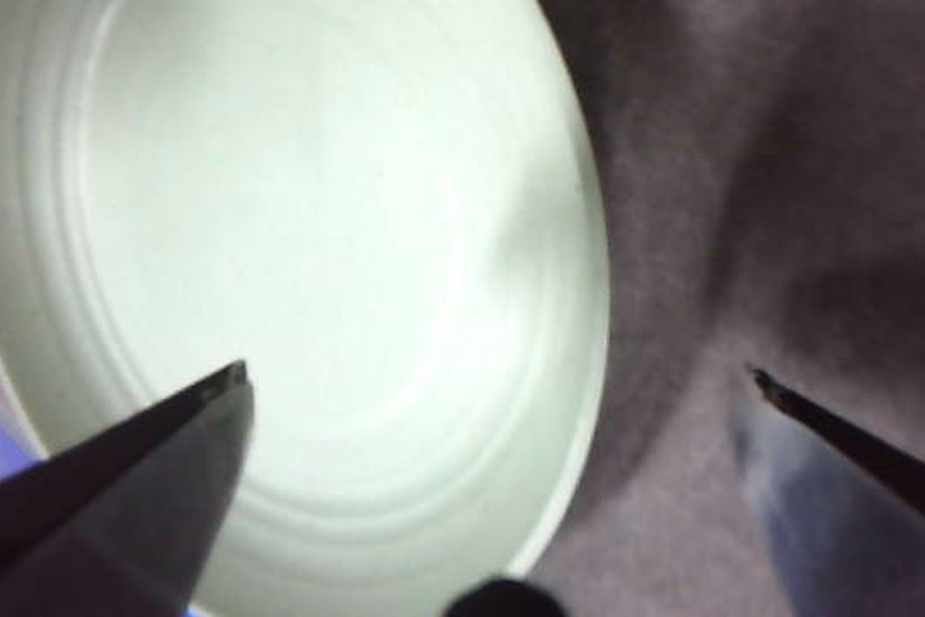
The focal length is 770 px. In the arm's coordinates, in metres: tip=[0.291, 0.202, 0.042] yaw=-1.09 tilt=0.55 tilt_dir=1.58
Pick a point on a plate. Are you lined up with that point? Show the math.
Plate: at (268, 128)
Spot straight below the gripper: (543, 351)
Offset right in the image ≈ -0.077 m
Offset up in the image ≈ 0.042 m
Image right, in the arm's axes = (cos(yaw), sin(yaw)) = (cos(-1.09), sin(-1.09)) = (0.462, -0.887)
Image up, in the arm's axes = (-sin(yaw), cos(yaw)) = (0.887, 0.462)
Move = offset right × image right + offset up × image up = -0.077 × (0.462, -0.887) + 0.042 × (0.887, 0.462) = (0.002, 0.088) m
New position = tip + move = (0.291, 0.202) + (0.002, 0.088) = (0.293, 0.290) m
Distance to move = √(0.002² + 0.088²) = 0.088 m
Lined up (within 0.02 m)? 0.088 ≥ 0.02, so no
